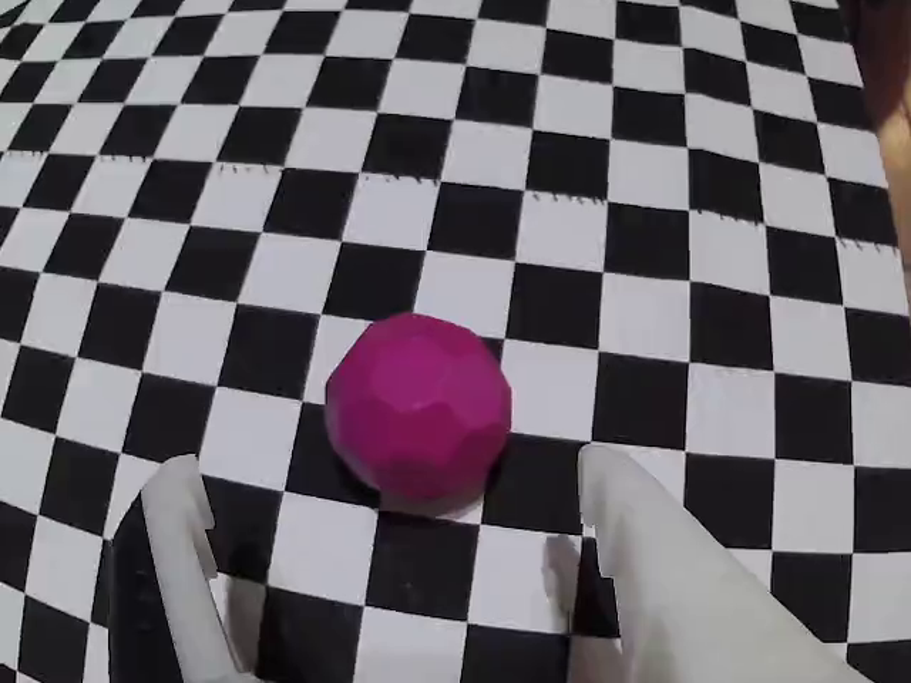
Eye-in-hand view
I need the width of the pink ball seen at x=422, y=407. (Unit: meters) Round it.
About 0.03 m

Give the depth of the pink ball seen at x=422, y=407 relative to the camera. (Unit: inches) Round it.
About 5 in

